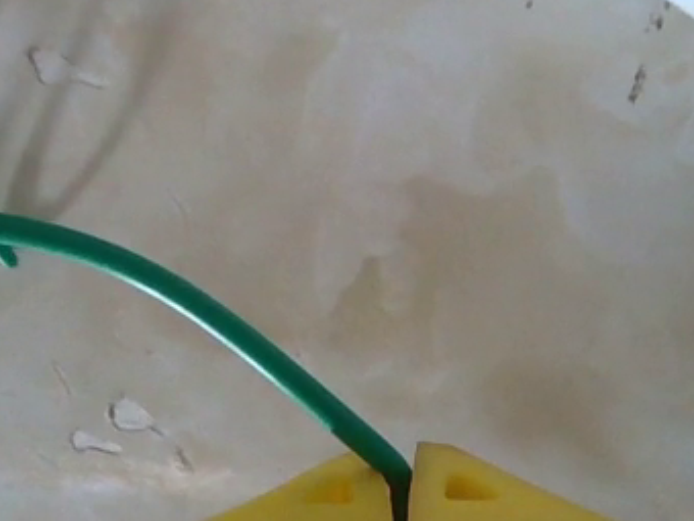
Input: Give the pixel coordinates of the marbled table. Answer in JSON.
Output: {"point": [552, 203]}
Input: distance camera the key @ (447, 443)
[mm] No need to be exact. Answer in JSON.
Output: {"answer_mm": null}
